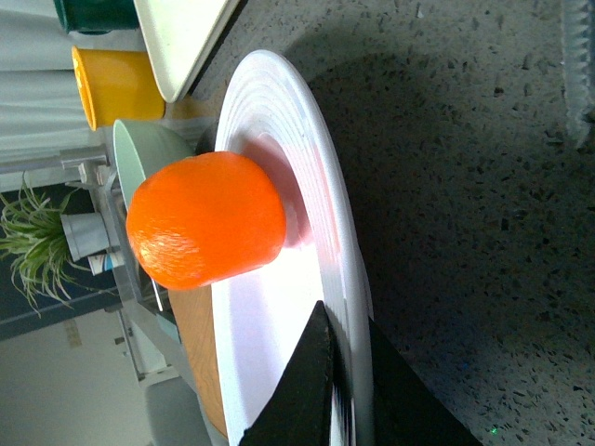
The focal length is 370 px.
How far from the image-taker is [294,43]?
0.170m

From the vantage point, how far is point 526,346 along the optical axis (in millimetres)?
110

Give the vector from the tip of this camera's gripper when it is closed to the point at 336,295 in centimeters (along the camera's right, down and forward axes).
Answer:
(0.0, -0.8, -2.1)

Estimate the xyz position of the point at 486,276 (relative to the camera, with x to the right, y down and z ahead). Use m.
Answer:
(0.059, 0.015, 0.115)

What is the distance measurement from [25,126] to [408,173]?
1.114 m

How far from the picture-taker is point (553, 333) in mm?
102

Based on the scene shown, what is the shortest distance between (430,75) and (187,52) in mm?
225

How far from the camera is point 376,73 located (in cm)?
13.3

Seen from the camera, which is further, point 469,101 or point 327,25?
point 327,25

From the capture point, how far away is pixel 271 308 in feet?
0.694

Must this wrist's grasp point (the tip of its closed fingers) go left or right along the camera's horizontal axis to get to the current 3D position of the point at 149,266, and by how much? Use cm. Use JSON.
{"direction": "left", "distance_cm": 6.7}

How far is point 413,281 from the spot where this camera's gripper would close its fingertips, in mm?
56

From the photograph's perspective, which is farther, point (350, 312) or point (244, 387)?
point (244, 387)

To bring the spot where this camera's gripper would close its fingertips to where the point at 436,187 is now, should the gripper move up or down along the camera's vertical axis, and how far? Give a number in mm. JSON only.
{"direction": "up", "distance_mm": 36}

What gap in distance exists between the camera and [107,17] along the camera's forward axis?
0.361 meters

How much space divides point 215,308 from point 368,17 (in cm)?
18.5

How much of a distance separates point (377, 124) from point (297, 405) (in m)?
0.107

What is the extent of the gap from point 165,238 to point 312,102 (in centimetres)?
8.5

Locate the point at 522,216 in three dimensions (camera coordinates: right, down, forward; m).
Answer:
(0.062, -0.003, 0.102)

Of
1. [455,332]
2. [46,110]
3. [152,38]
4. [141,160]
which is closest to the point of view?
[455,332]

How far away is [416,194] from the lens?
131 millimetres

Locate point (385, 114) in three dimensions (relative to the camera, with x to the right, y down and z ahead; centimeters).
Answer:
(3.2, -4.1, 13.4)

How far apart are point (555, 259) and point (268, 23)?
164 millimetres

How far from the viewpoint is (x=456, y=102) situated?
0.359 feet

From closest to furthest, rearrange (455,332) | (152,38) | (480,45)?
1. (480,45)
2. (455,332)
3. (152,38)

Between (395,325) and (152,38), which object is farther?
(152,38)

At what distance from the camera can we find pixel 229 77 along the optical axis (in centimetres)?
23.8
